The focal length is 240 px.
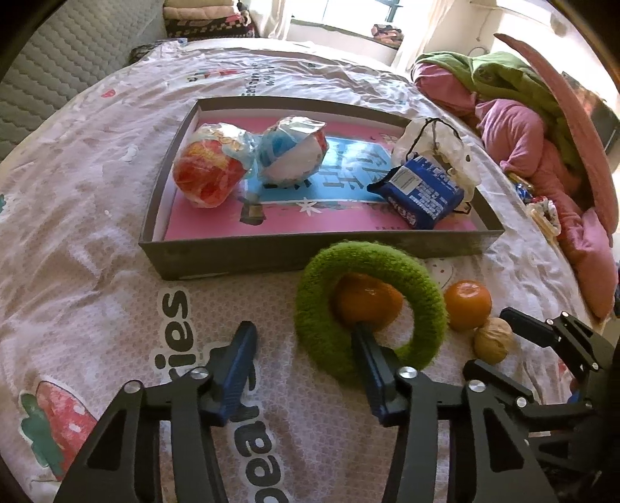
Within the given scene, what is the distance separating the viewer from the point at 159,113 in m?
0.229

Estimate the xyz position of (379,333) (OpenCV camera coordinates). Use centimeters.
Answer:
(4.3, 4.1, 13.3)

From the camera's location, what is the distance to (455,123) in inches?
21.39

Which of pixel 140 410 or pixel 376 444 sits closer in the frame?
pixel 140 410

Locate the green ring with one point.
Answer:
(370, 310)

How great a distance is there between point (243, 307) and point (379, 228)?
11.9 centimetres

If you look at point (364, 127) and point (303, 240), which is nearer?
point (303, 240)

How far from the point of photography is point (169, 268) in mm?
124

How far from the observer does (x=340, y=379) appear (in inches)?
4.44

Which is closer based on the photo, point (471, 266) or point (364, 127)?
point (471, 266)

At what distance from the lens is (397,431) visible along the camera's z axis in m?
0.099

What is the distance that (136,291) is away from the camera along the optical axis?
121 millimetres

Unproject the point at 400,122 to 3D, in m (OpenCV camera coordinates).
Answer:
(0.141, -0.215, 0.293)

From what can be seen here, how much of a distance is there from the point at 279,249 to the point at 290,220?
0.045 meters

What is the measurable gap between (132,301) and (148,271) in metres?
0.023

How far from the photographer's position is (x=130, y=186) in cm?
15.9

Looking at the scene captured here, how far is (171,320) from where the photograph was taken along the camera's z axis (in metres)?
0.118

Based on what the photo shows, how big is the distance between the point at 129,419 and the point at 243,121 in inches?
11.65
